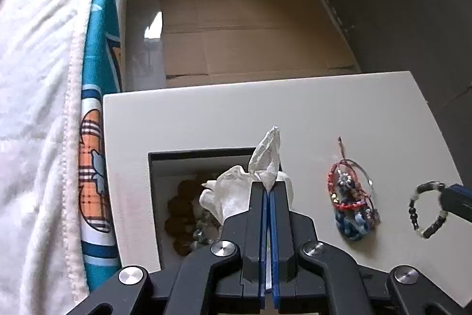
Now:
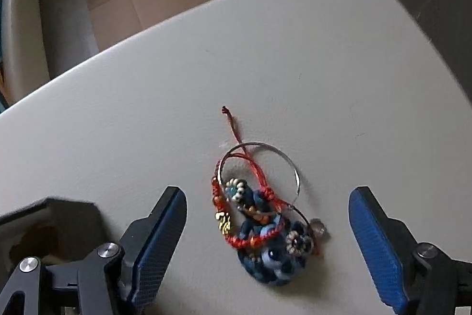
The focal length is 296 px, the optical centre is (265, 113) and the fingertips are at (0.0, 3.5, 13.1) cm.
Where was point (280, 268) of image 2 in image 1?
[363, 226]
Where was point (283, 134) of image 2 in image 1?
[361, 161]
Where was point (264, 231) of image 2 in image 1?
[358, 203]
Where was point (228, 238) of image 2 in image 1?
[337, 205]
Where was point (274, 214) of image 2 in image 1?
[362, 198]
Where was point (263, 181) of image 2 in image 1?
[356, 180]
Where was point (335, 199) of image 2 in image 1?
[384, 202]
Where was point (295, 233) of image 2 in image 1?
[370, 210]
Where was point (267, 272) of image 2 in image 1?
[353, 229]
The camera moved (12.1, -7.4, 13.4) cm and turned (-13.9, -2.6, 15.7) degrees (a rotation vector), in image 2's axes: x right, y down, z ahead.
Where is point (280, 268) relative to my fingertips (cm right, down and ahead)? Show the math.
Match in image 1: (363, 226)
Lens distortion: noticeable, but triangulation still works here
Corrected for the turn = (363, 226) rotated by (13.9, 2.6, -15.7) degrees = (389, 121)
Parallax in y = 121 − 268 = -147 px
Pixels from centre = 121 − 113 = 8 px
Depth = (focal length × move down − pixels from centre × move ahead) ÷ parallax = (296 × (-7.4) − 8 × 13.4) ÷ (-147) = (-2190.4 − 107.2) ÷ (-147) = -2297.6 ÷ (-147) = 15.6 cm
Right of the camera ≈ 0.9 cm
Down from the camera ≈ 9.0 cm
From the fingertips = (right, down, depth) − fingertips = (0.9, 9.0, 15.6) − (0.0, 3.5, 13.1) = (0.9, 5.5, 2.5) cm
Is that point where the fingertips would close? no
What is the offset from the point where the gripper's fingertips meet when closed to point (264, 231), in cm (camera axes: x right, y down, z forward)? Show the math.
Match in image 1: (358, 203)
Lens distortion: small
Corrected for the turn = (358, 203) rotated by (13.9, 2.6, -15.7) degrees = (381, 101)
Parallax in y = 101 − 231 = -130 px
Pixels from centre = 101 − 113 = -12 px
Depth = (focal length × move down − pixels from centre × move ahead) ÷ parallax = (296 × (-7.4) − (-12) × 13.4) ÷ (-130) = (-2190.4 − (-160.8)) ÷ (-130) = -2029.6 ÷ (-130) = 15.6 cm
Right of the camera ≈ -0.1 cm
Down from the camera ≈ 6.5 cm
From the fingertips = (right, down, depth) − fingertips = (-0.1, 6.5, 15.6) − (0.0, 3.5, 13.1) = (-0.1, 3.0, 2.5) cm
Is that point where the fingertips would close? no
